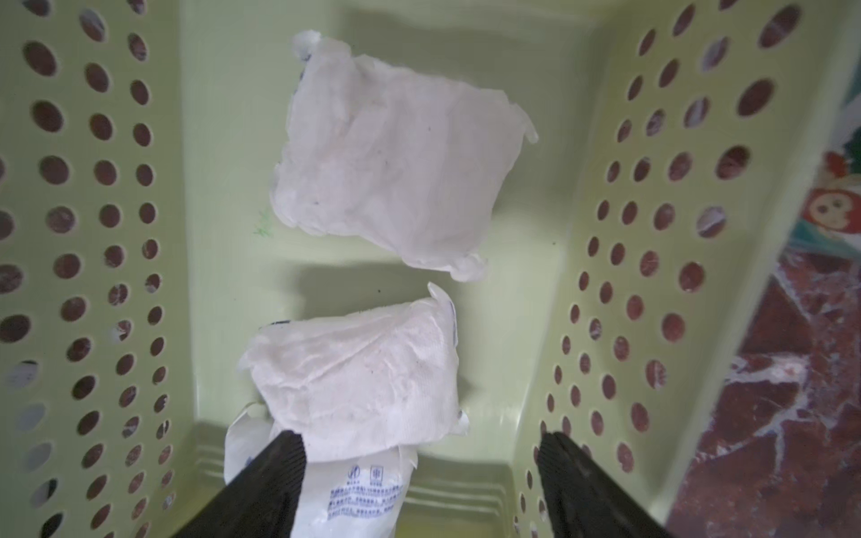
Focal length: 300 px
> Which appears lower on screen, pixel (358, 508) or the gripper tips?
Pixel (358, 508).
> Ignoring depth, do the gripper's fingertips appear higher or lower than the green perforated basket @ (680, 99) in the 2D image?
Lower.
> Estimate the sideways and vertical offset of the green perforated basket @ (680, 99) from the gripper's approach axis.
Right by 8.7 centimetres; up by 9.1 centimetres.
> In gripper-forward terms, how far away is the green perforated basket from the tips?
About 5.4 centimetres.
